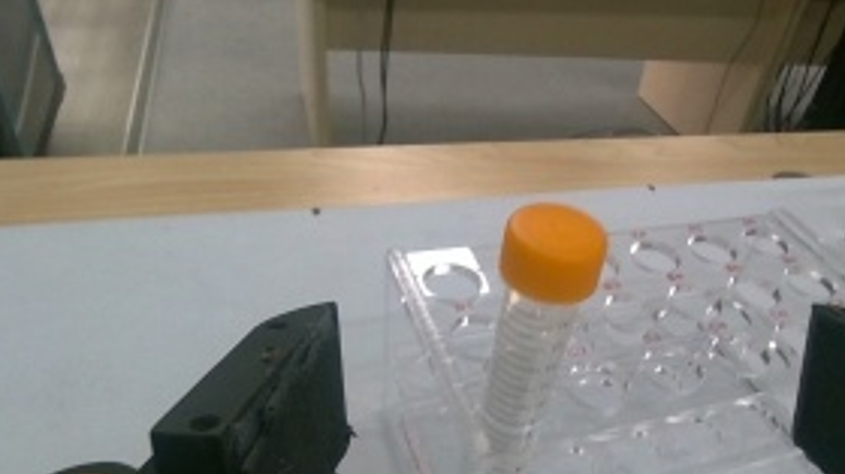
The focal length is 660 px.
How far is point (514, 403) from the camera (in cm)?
15.3
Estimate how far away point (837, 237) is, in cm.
38.8
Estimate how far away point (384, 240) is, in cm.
32.5
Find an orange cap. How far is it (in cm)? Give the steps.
Pixel: (553, 237)
Opposite edges: (505, 241), (599, 265)
Apparent span = sqrt((599 - 505)^2 + (265 - 241)^2) = 97 px
Physical span: about 1.9 cm
Depth = focal length * physical span / apparent span = 660 * 1.9 / 97 = 12.9 cm
